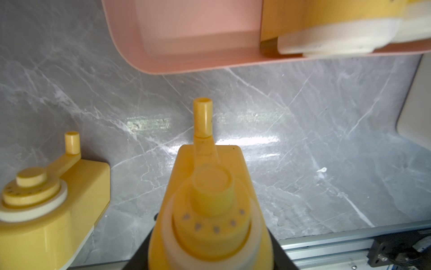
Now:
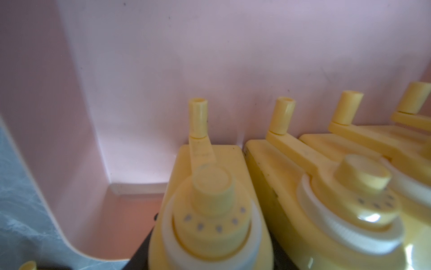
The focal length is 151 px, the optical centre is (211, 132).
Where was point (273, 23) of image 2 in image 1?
out of view
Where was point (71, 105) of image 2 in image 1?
out of view
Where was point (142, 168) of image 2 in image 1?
[172, 19]
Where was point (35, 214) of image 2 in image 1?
[78, 83]
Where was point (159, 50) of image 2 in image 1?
out of view
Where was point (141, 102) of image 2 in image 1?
out of view
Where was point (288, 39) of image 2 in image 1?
out of view
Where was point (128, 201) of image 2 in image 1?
[161, 61]
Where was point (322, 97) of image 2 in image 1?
out of view
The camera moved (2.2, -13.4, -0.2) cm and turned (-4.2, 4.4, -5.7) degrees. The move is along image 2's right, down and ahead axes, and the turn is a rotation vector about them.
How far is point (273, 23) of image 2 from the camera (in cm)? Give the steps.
Same point in image 1: out of view, so can't triangulate
Depth ≈ 9.3 cm
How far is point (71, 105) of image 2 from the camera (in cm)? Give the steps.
Same point in image 1: out of view, so can't triangulate
Depth ≈ 9.1 cm
